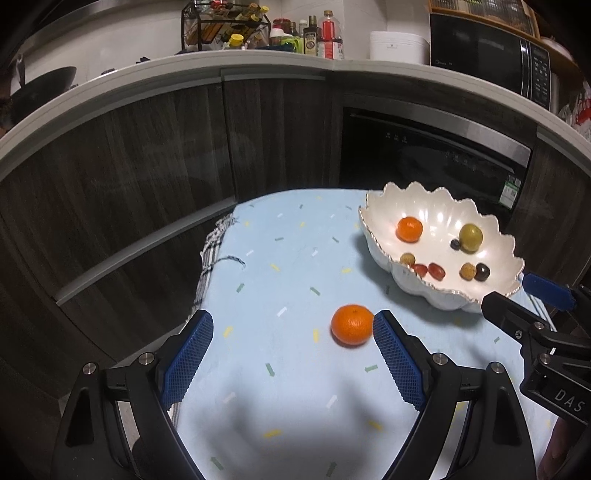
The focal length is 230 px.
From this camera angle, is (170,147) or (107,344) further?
(107,344)

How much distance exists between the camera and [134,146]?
34.1 centimetres

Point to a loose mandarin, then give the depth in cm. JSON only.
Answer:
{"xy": [351, 324], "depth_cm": 21.1}

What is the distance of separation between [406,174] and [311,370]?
0.614m

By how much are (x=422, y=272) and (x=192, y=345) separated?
11.68 inches

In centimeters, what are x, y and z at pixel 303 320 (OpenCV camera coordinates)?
(1.4, 7.8, 25.1)

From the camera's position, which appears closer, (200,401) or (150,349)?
(200,401)

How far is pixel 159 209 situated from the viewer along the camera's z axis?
457 mm

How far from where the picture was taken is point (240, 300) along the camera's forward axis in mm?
270

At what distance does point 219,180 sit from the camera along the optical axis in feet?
1.748

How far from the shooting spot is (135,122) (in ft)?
1.031

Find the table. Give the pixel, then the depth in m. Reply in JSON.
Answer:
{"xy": [281, 388], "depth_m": 0.191}

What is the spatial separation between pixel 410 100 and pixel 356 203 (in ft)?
1.195

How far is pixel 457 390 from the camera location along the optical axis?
0.050 metres

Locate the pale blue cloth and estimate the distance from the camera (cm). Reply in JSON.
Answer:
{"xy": [296, 259], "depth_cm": 32.9}

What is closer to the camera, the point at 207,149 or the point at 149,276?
the point at 207,149

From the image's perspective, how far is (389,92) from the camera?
0.483 m

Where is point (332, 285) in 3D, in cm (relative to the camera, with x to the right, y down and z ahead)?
(5.4, 4.3, 29.0)

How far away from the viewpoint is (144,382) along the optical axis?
5.5 centimetres

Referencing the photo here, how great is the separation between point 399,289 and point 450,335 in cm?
9.6
